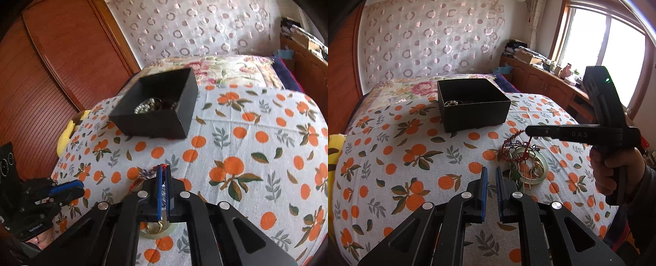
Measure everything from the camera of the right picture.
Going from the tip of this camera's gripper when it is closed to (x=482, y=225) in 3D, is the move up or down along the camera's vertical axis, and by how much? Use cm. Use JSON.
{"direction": "down", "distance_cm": 6.8}

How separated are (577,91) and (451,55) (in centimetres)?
182.7

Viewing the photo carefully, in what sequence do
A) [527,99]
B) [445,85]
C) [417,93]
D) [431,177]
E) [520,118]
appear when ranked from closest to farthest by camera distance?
[431,177] < [445,85] < [520,118] < [527,99] < [417,93]

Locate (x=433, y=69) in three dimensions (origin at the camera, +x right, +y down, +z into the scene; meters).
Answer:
(-0.924, -1.109, 1.629)

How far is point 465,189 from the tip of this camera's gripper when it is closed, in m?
0.053

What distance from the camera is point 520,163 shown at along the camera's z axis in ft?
0.661

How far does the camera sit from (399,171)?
0.480 ft

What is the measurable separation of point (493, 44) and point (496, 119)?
2.139 meters

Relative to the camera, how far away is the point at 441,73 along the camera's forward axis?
1735 millimetres

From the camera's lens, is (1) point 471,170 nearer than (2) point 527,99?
Yes

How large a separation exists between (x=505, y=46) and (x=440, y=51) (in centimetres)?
113.8

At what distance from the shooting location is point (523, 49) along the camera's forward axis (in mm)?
1477

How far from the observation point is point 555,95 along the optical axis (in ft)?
4.208

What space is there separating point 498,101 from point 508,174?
4.95 inches

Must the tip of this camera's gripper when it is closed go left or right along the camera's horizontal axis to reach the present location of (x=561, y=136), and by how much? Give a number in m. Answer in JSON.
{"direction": "right", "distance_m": 0.080}

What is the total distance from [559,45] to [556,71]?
0.555 meters

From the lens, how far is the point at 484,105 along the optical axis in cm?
21.1

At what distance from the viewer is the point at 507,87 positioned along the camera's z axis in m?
1.193

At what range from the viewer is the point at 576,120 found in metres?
1.411

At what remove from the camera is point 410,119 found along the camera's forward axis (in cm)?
22.8

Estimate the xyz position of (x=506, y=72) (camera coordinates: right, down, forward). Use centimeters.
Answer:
(23.0, -103.9, 175.0)

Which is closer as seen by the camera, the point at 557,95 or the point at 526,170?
the point at 526,170

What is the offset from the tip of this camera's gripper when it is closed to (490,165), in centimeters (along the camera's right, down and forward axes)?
(-0.2, 0.6, 6.0)

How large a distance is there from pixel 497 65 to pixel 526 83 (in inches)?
31.44

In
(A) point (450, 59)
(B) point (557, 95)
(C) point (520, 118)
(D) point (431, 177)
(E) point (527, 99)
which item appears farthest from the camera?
(A) point (450, 59)

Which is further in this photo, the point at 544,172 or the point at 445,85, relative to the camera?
the point at 445,85

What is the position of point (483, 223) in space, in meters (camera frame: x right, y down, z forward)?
(-0.010, 0.101, 0.128)
